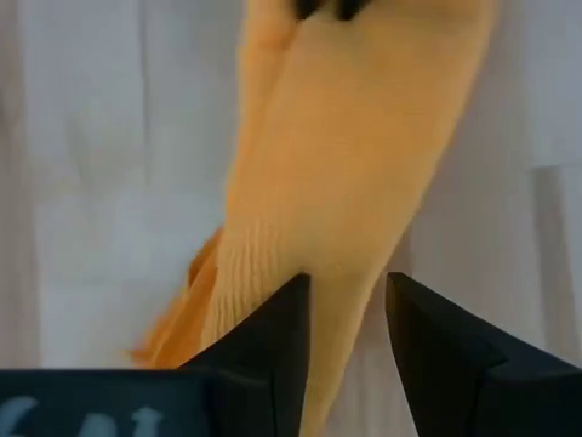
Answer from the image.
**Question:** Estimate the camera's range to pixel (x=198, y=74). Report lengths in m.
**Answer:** 0.145 m

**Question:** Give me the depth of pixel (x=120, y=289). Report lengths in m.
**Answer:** 0.144 m

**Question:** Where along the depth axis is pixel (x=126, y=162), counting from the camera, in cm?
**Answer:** 14.6 cm

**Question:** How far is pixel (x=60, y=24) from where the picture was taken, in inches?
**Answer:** 5.9 in

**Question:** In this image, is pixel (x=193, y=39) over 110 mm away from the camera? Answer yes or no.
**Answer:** yes

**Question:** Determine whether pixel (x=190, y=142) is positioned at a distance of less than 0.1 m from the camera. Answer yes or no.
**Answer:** no

